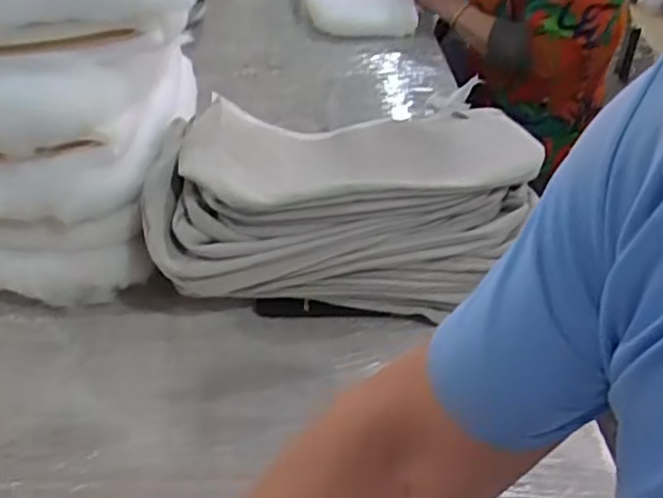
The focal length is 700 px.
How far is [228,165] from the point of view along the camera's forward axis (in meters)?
0.806

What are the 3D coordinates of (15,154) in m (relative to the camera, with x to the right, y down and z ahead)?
(-0.342, -0.102, 0.762)

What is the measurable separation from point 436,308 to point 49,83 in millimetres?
493

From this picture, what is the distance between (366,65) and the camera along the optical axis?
131.4 cm

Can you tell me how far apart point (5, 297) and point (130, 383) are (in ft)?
0.695

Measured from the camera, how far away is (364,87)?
4.185 feet

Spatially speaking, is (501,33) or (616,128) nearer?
(616,128)

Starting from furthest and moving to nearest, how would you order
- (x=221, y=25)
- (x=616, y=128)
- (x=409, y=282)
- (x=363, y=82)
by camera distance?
(x=221, y=25) → (x=363, y=82) → (x=409, y=282) → (x=616, y=128)

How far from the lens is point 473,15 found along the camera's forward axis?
54.97 inches

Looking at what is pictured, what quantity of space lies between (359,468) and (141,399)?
410mm

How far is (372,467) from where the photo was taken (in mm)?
419

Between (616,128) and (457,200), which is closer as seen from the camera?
(616,128)

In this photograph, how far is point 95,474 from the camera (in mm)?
687

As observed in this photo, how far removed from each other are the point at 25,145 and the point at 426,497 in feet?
1.895

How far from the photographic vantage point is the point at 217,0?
149.3 centimetres

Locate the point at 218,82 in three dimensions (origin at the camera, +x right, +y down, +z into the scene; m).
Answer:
(-0.207, -0.303, 1.288)

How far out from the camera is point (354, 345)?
822mm

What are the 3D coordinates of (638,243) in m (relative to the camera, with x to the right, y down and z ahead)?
(0.123, -0.002, 0.282)

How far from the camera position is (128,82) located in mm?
804

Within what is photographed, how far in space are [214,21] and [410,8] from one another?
400mm

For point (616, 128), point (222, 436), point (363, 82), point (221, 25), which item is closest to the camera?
point (616, 128)

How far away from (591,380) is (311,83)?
3.384ft

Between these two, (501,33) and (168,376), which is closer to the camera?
(168,376)
